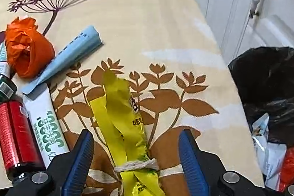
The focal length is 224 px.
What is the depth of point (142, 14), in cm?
24.2
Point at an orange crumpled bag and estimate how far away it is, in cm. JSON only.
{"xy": [28, 50], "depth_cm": 16.3}
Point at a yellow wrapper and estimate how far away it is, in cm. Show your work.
Pixel: (132, 139)
Edges: (110, 157), (147, 145)
Size in the image = √((147 - 110)² + (157 - 145)²) = 39 px
Physical size ≈ 2.2 cm
Depth = focal length × physical size / size in the image = 224 × 2.2 / 39 = 12.6 cm
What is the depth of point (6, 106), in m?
0.13
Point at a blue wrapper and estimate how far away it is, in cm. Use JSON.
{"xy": [70, 54], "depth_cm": 18.3}
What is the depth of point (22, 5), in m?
0.28
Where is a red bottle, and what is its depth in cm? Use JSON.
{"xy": [15, 135], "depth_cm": 12.0}
